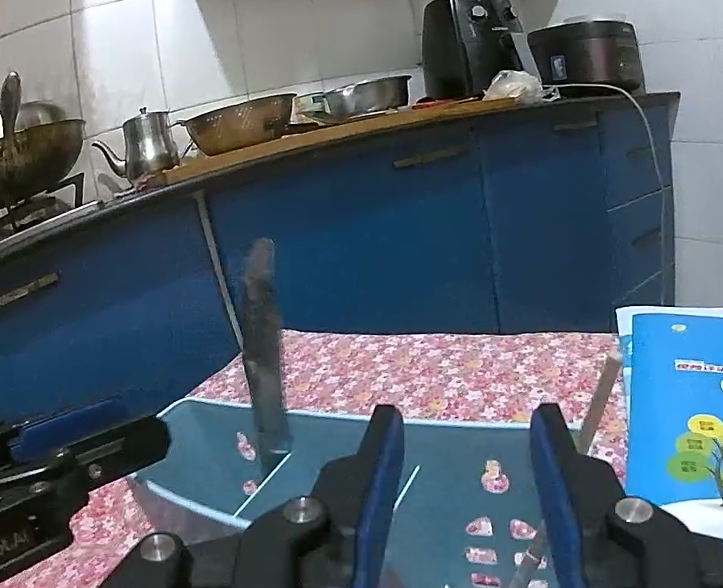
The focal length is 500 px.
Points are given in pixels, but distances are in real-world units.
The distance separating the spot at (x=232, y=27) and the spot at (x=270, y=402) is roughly 111.1 centimetres.
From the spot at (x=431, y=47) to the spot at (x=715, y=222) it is 93.8 centimetres.
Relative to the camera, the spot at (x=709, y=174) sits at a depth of 110.7 centimetres.
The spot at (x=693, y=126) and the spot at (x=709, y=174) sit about 14.6 centimetres from each other.
